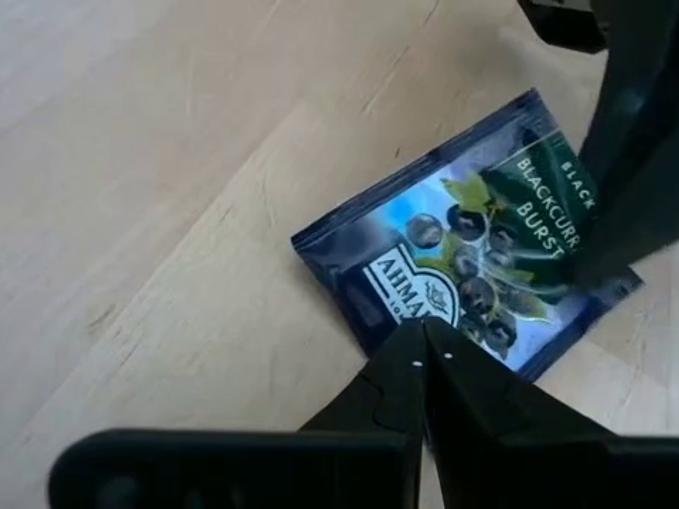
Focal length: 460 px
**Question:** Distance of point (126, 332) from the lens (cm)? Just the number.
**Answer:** 10

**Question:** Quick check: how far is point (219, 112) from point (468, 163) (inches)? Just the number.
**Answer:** 3

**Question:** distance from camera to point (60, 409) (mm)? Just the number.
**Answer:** 86

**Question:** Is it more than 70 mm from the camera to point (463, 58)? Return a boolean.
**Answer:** true

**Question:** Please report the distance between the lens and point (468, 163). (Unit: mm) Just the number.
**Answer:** 113

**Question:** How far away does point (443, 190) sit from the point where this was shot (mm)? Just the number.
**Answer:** 112

